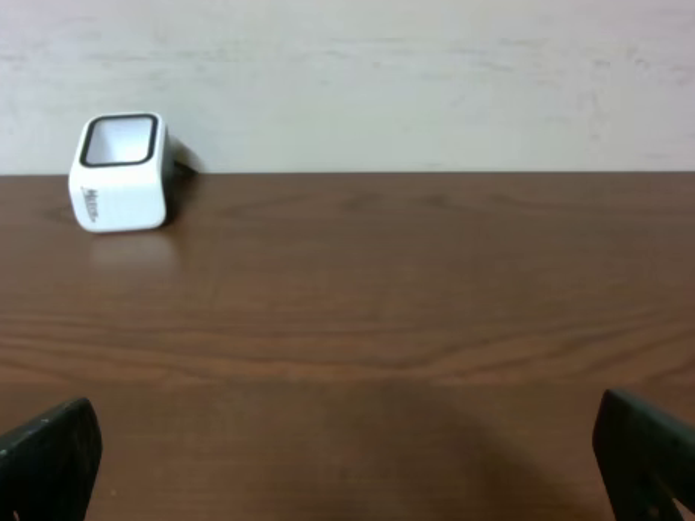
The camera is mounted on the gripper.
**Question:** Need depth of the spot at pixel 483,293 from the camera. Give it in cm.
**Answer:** 42.0 centimetres

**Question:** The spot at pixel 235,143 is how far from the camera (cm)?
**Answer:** 60.7 centimetres

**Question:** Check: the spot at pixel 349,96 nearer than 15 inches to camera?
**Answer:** nope

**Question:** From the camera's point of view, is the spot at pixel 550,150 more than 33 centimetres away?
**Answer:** yep

